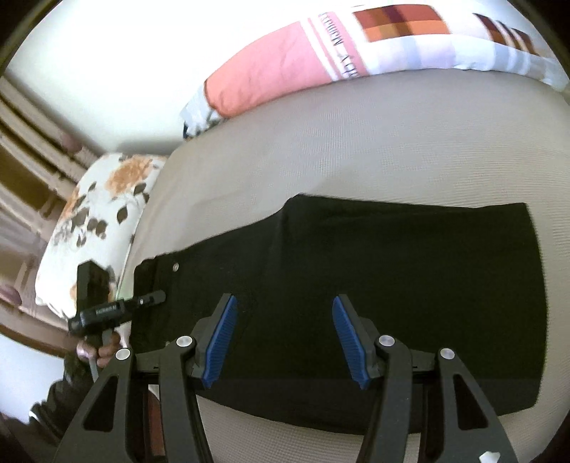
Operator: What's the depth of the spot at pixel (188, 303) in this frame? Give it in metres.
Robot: Around 0.257 m.
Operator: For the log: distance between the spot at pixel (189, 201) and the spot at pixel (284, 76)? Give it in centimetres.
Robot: Around 32.2 cm.
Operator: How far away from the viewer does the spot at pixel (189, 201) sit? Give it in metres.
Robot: Around 0.402 m.
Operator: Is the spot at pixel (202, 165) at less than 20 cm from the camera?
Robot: No.
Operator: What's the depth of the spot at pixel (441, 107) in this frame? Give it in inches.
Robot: Around 8.6 in.
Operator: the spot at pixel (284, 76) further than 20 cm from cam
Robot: Yes.
